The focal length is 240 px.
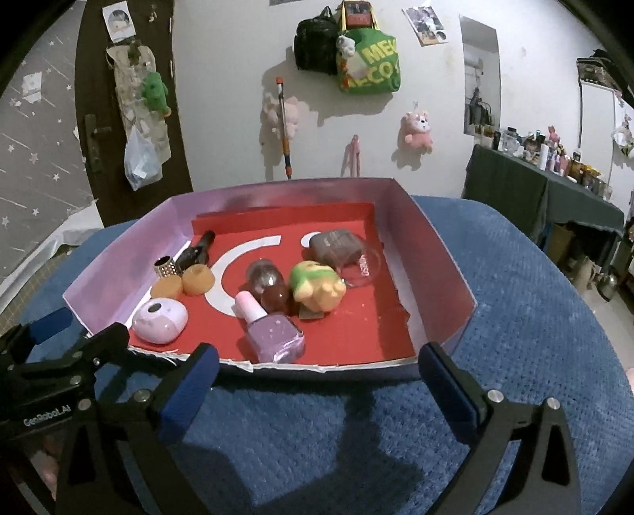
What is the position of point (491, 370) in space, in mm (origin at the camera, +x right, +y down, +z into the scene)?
(129, 71, 136)

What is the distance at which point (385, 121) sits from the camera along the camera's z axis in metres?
1.140

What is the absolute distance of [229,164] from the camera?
4.377 ft

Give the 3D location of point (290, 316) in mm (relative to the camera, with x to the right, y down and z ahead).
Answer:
(-22, 34, 196)

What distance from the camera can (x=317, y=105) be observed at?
1102 mm

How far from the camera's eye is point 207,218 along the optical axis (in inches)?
12.25

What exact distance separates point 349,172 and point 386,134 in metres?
0.324

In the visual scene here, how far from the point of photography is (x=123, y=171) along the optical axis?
751mm

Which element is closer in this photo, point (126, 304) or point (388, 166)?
point (126, 304)

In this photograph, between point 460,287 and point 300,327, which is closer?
point 460,287

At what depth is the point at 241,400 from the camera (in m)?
0.140

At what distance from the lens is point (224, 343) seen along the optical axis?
0.177m

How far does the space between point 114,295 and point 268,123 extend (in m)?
1.302

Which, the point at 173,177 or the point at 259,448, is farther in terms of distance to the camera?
the point at 173,177

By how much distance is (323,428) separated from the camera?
123 millimetres

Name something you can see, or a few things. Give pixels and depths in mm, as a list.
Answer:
- lilac polish (272, 330): 161 mm
- brown ball (275, 297): 189 mm
- brown bottle (336, 247): 239 mm
- silver ball (260, 275): 205 mm
- green toy (317, 285): 176 mm

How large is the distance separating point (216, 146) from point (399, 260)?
57.25 inches

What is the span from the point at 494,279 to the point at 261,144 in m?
1.396
